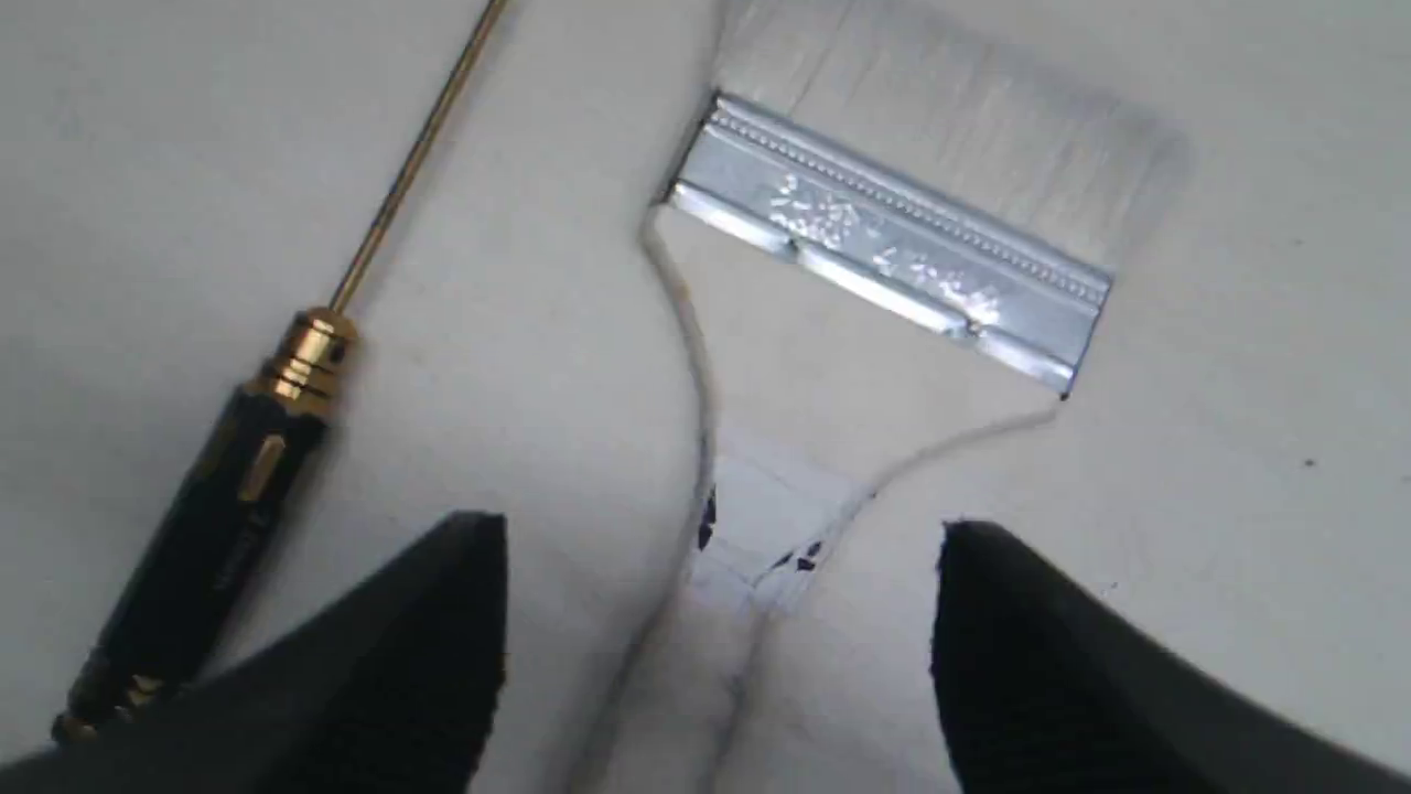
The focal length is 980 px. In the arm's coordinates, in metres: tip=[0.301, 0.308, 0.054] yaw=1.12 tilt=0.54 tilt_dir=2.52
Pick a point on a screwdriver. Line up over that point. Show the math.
Screwdriver: pixel (193, 571)
Spot straight below the gripper: (676, 562)
Error right in the image ~ -0.086 m
Error up in the image ~ -0.003 m
Image right, in the arm's axes = (cos(yaw), sin(yaw)) = (cos(1.12), sin(1.12)) = (0.436, 0.900)
Image up, in the arm's axes = (-sin(yaw), cos(yaw)) = (-0.900, 0.436)
Move = error right * image right + error up * image up = -0.086 * (0.436, 0.900) + (-0.003) * (-0.900, 0.436) = (-0.035, -0.079) m
Goal = tip + move = (0.301, 0.308) + (-0.035, -0.079) = (0.266, 0.229) m
Length of the move = sqrt((-0.035)**2 + (-0.079)**2) = 0.086 m
Lined up before moving (within 0.02 m)? 0.086 >= 0.02, so no
